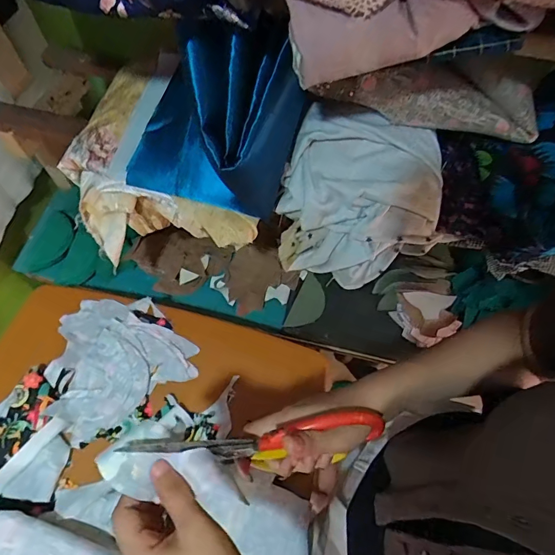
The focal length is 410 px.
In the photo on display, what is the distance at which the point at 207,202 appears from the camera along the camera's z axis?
19.35 inches

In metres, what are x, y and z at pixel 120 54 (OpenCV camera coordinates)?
(-0.241, -0.343, 0.631)

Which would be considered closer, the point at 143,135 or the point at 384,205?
the point at 384,205

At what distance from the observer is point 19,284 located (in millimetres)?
842

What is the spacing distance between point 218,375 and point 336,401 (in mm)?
271

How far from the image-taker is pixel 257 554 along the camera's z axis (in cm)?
47.9

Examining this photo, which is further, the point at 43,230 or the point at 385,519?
the point at 43,230

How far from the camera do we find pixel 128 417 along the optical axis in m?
0.549

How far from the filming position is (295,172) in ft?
1.581

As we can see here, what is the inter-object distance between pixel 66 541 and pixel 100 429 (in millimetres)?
127

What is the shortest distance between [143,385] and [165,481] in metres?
0.291

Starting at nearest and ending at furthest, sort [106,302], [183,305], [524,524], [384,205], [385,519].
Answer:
[524,524]
[385,519]
[384,205]
[106,302]
[183,305]

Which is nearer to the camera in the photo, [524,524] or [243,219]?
[524,524]

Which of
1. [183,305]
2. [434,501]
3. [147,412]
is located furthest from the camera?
[183,305]

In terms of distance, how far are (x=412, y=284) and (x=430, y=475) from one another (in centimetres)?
43.9

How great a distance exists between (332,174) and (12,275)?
0.713 meters

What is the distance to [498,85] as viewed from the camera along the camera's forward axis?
1.364 ft

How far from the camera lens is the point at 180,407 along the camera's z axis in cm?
55.2

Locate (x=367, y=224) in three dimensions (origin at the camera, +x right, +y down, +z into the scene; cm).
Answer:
(9.8, -5.8, 45.2)

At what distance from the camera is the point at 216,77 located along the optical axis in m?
0.388

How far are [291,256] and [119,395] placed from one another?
11.77 inches

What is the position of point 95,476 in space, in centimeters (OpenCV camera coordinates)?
(-23.0, 25.1, 52.1)

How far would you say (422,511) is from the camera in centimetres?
28.8
